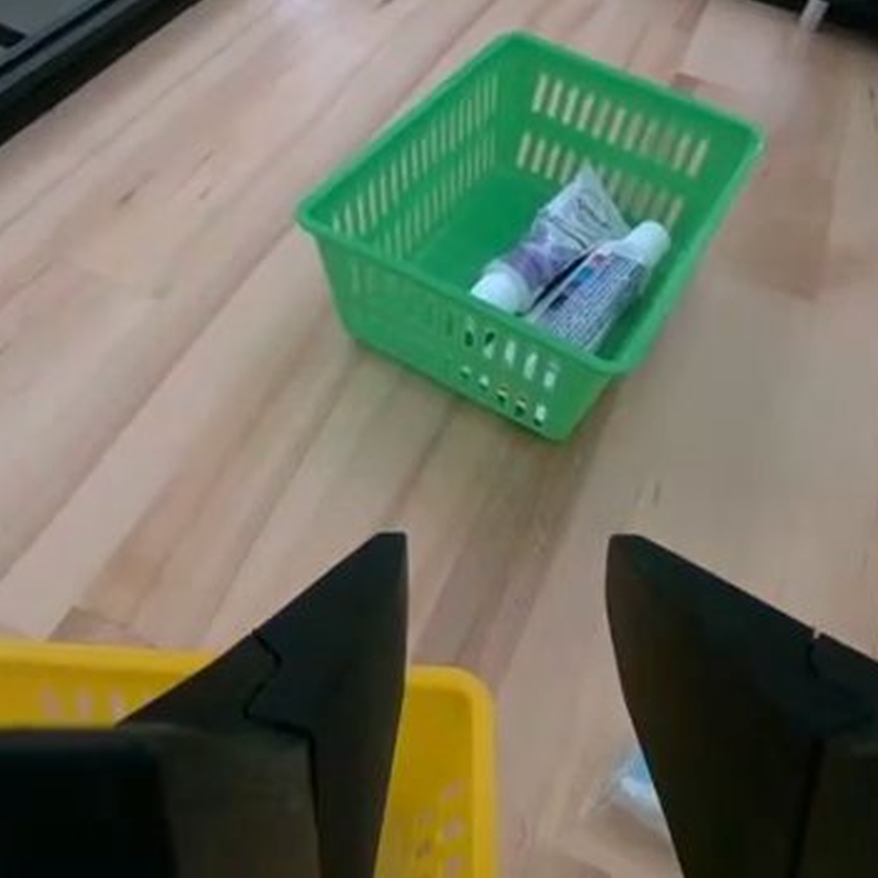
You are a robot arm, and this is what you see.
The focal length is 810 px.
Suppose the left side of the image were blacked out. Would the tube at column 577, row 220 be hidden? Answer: no
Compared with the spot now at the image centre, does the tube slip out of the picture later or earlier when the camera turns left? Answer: earlier
